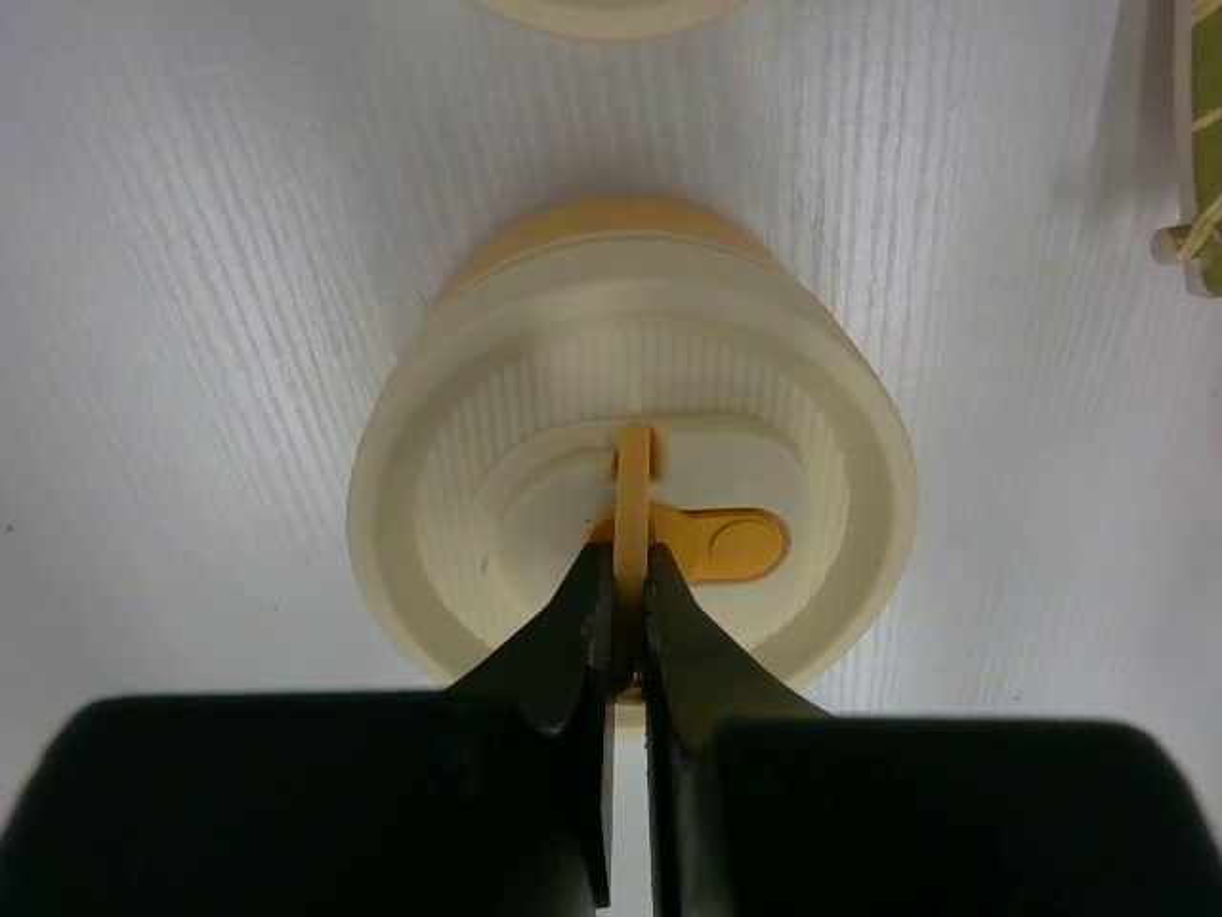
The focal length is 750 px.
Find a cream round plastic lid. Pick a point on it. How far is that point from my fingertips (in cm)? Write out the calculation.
Where the fingertips would meet: pixel (625, 556), depth ≈ 14.9 cm
Cream round plastic lid: pixel (604, 316), depth ≈ 12.8 cm
Forward = object depth − fingertip depth = 12.8 − 14.9 = -2.1 cm
Right of the fingertips ≈ -0.4 cm
Down from the fingertips ≈ -4.4 cm
Distance = √(forward² + right² + down²) = √((-2.1)² + (-0.4)² + (-4.4)²) = 4.9 cm
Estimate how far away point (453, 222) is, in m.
0.18
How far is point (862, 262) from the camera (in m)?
0.20
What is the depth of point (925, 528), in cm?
24.6
